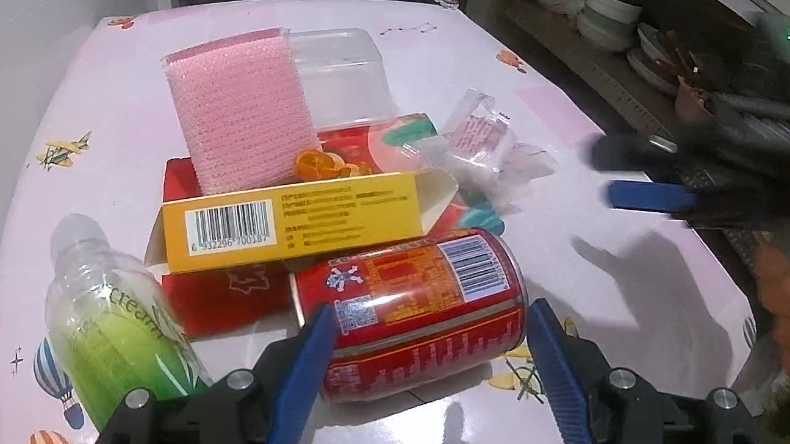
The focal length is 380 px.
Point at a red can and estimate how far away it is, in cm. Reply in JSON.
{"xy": [429, 309], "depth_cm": 13.3}
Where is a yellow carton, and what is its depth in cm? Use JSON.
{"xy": [252, 226], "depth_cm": 13.6}
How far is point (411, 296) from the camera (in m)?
0.133
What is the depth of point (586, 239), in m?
0.255
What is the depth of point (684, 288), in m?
0.243
